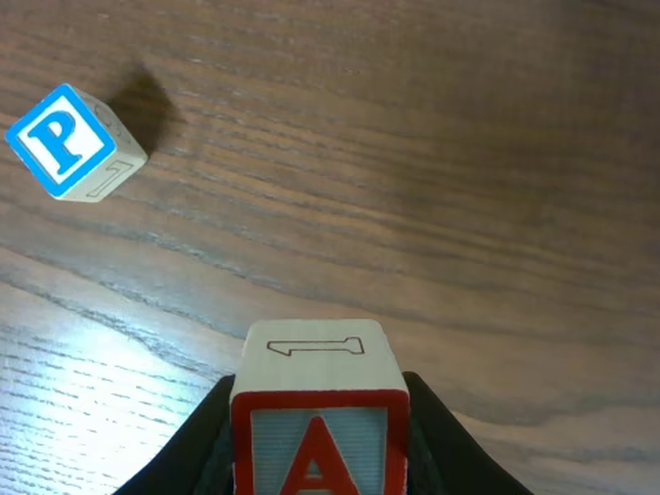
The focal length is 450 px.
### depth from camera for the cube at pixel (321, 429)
Close to 7.4 cm.

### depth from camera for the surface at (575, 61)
Close to 18.1 cm.

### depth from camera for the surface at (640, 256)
Close to 18.6 cm.

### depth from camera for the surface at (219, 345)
Close to 18.4 cm.

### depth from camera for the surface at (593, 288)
Close to 18.6 cm.

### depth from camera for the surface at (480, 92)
Close to 18.0 cm.

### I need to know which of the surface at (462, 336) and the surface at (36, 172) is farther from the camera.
The surface at (462, 336), I'd say.

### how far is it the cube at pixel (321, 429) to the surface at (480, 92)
Close to 15.4 cm.

